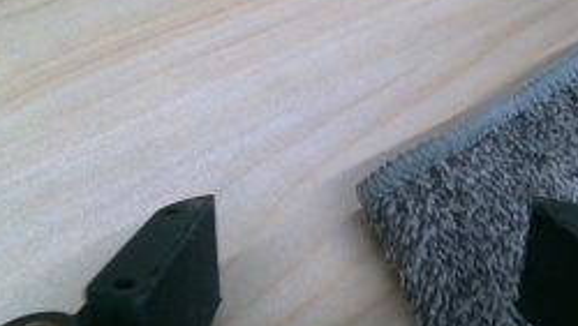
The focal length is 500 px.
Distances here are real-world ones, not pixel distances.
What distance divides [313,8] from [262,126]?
4.2cm

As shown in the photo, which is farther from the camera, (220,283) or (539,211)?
(220,283)

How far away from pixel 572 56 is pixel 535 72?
12mm

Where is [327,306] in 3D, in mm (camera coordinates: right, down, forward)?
(9, 33, 114)

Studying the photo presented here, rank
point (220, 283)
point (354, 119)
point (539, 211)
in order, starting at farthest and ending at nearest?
point (354, 119) > point (220, 283) > point (539, 211)

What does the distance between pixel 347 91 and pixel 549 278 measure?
75 mm

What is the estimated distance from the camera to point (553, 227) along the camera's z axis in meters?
0.08

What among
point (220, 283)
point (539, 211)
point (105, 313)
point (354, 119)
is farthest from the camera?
point (354, 119)

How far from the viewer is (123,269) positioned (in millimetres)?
71

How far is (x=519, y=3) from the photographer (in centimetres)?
16.0

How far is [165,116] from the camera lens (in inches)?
5.14

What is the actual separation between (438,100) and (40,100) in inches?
4.07

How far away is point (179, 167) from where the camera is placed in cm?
12.5

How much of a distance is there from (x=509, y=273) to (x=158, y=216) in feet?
0.23

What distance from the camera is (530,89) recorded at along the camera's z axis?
134 millimetres

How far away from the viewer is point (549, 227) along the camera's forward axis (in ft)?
0.27

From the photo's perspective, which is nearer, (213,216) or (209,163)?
(213,216)

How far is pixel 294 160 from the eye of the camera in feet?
0.42

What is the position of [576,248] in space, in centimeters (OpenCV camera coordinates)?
(4.6, 1.4, 7.5)

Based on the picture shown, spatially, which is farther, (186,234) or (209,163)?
(209,163)

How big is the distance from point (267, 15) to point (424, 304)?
9.0cm

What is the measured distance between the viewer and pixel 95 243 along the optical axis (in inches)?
4.56

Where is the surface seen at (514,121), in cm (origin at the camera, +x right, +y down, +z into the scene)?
(5.8, -1.1, 12.6)
